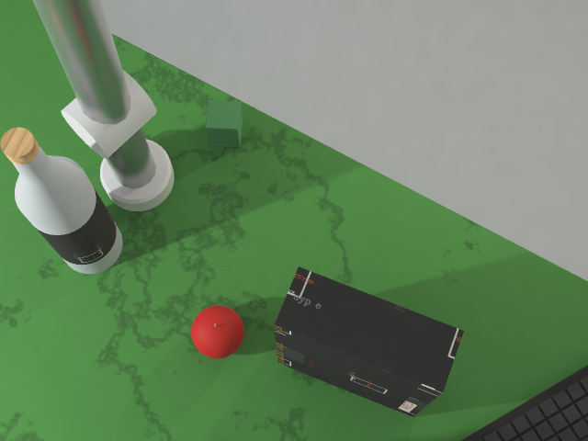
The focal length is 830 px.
The bottle at 62,205: less than 200 centimetres from camera?
Options: Yes | No
Yes

Guess how far the box at 364,343 is from the lens.
Options: 131.2 centimetres | 218.6 centimetres | 78.7 centimetres
78.7 centimetres

Depth estimate for the block at 224,123, please.
Options: 103.4 centimetres | 203.7 centimetres | 401.4 centimetres
103.4 centimetres

What depth does the camera see the spot at pixel 334,82 at?
Options: 217.2 centimetres | 393.9 centimetres
217.2 centimetres

